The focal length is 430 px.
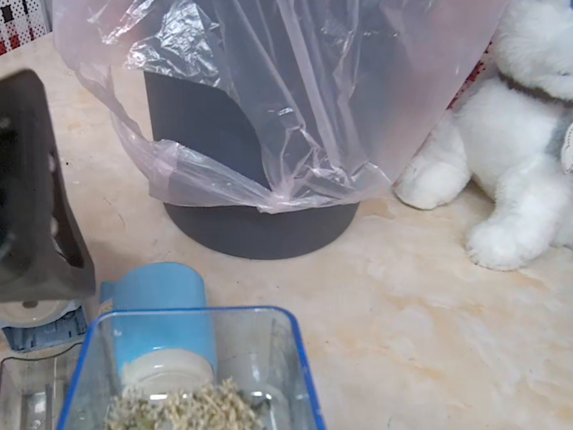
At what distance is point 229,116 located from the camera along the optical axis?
0.890 feet

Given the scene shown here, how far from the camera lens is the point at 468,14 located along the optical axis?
271 millimetres

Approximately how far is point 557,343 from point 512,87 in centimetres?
18.0

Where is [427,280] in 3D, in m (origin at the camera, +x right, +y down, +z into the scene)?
(0.109, 0.053, 0.389)

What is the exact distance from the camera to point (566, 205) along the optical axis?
39.4cm

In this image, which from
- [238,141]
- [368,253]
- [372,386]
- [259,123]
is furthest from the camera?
[368,253]

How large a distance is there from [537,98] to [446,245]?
12.1cm

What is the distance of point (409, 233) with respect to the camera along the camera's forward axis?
1.410 feet

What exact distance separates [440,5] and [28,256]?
0.794 feet

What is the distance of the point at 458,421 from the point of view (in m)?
0.30

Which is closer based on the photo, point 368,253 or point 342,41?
point 342,41

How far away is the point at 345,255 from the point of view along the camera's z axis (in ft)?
1.30

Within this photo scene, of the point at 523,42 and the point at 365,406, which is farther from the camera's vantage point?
the point at 523,42

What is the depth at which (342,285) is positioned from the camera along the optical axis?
37.0cm

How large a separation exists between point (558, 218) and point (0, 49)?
30.99 inches

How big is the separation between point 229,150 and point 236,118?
23mm

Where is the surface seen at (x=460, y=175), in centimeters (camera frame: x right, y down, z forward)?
(14.7, -3.0, 44.3)

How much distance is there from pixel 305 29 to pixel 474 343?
9.43 inches

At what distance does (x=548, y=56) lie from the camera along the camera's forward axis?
34.0 cm

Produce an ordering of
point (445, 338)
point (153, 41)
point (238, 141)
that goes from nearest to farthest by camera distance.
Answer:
point (153, 41)
point (238, 141)
point (445, 338)

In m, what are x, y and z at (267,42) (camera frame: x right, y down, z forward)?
(-0.013, -0.084, 0.243)

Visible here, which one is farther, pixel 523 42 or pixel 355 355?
pixel 523 42

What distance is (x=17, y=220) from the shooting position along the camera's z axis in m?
0.09
